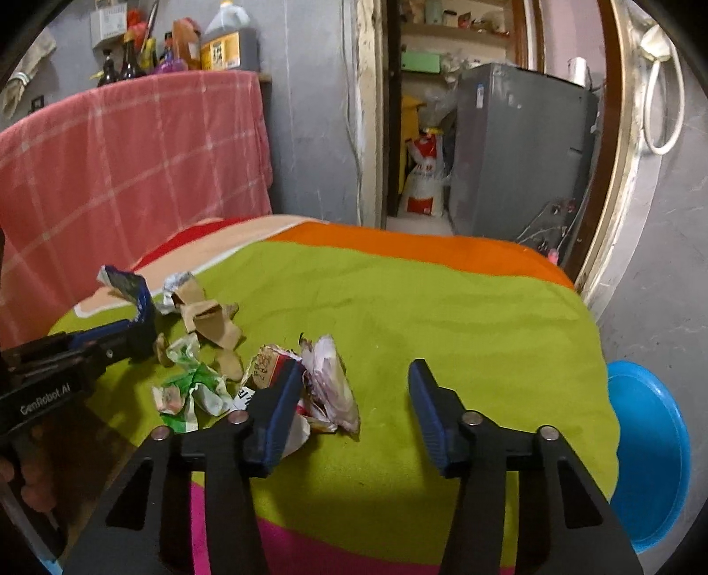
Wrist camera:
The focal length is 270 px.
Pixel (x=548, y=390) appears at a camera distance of 0.118 m.
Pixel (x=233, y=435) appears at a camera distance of 0.066 m.
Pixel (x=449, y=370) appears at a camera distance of 0.143 m.
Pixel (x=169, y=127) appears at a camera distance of 0.270 m.
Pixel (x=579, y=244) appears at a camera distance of 0.641 m.
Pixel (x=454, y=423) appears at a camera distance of 0.075 m.
